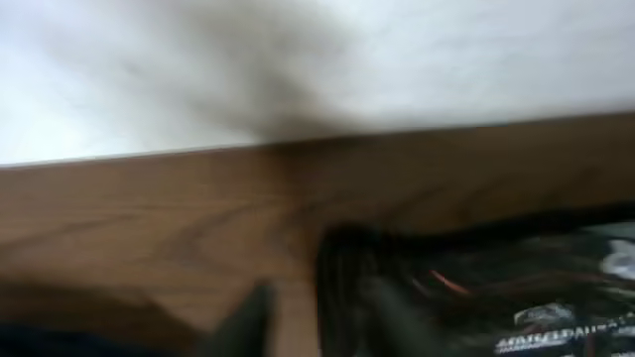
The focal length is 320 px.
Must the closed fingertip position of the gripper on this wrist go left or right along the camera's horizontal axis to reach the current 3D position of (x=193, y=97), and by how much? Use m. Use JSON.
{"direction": "left", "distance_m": 0.103}

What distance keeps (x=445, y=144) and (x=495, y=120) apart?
0.069 metres

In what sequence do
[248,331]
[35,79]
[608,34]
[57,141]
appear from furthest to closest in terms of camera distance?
[57,141] > [608,34] > [35,79] > [248,331]

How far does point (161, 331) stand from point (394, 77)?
0.300 m

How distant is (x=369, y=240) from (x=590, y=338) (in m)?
0.234

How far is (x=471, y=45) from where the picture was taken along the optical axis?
0.254m

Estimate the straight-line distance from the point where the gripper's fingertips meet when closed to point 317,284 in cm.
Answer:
22.0

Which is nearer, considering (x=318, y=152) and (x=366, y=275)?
(x=366, y=275)

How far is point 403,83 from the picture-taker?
0.286 meters

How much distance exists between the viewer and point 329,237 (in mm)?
321

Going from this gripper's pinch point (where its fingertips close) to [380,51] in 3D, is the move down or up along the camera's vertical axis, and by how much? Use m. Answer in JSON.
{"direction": "up", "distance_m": 0.132}

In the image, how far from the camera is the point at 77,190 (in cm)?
31.3

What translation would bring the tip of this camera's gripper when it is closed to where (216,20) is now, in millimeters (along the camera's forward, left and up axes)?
(112, 66, 137)

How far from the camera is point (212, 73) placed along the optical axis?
0.247 meters

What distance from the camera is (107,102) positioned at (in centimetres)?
25.6

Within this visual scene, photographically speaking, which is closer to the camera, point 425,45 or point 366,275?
point 425,45

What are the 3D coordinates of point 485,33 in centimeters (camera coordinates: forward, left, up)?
(24.4, -12.7, 11.2)

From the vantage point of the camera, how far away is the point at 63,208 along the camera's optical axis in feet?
1.003

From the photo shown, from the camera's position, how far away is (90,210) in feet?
1.010

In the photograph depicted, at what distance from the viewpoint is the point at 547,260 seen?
0.334 m

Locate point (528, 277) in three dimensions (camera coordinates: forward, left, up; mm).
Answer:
(326, -213, -100)

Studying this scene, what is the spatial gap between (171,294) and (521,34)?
0.367 metres

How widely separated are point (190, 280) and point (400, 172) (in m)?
0.238

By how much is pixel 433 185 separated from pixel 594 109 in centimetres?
23.6

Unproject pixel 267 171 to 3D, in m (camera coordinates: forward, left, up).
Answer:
(0.338, 0.054, 0.008)

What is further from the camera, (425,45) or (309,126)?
(309,126)

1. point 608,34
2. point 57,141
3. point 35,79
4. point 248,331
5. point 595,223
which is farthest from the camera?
point 595,223
